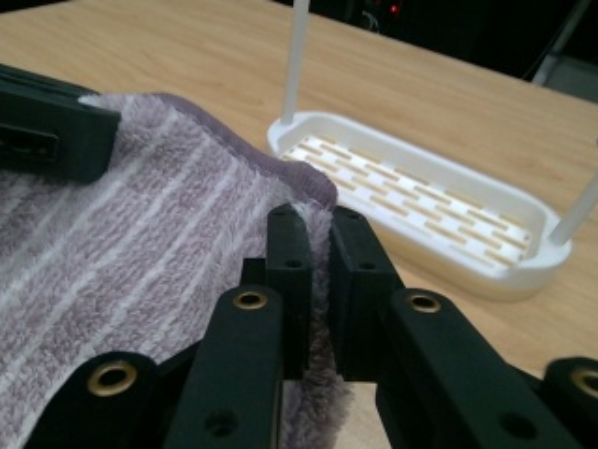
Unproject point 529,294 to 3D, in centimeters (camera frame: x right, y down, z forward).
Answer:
(11.0, 3.3, 19.8)

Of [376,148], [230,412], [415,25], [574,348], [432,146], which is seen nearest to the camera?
[230,412]

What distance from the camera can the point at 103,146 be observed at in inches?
4.77

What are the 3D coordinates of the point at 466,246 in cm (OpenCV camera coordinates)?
(8.3, 1.1, 20.6)

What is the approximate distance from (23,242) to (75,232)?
0.068ft

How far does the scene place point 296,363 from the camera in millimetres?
78

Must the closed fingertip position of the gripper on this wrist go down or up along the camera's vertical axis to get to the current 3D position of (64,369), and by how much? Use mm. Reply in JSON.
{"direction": "down", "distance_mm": 27}

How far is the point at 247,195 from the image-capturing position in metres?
0.116

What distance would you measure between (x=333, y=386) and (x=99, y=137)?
9.6cm

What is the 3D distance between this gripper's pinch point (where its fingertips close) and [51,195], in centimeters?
8.2

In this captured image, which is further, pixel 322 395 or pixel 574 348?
pixel 574 348

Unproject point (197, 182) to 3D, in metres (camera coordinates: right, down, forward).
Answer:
(-0.030, -0.012, 0.118)

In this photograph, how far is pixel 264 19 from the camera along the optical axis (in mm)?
469

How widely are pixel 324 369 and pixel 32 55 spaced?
0.374 metres

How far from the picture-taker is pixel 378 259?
0.081 metres

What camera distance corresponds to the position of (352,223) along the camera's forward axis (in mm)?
98

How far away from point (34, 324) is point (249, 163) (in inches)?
3.03

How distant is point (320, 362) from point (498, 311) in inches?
5.43

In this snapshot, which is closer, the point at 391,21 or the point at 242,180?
the point at 242,180

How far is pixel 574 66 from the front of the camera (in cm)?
136.7

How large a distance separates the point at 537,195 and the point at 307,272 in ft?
0.821

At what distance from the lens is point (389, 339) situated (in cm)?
7.1

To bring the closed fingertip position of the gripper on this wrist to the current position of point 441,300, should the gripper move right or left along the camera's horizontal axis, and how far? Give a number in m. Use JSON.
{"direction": "right", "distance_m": 0.021}

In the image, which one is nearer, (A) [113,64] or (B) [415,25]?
(A) [113,64]

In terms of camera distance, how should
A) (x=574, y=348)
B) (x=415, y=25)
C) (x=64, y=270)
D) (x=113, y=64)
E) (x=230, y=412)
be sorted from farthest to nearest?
(x=415, y=25) → (x=113, y=64) → (x=574, y=348) → (x=64, y=270) → (x=230, y=412)

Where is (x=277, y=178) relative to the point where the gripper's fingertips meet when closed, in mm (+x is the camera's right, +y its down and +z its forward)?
(-10, -19, 2)

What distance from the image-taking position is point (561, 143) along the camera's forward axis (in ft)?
1.094
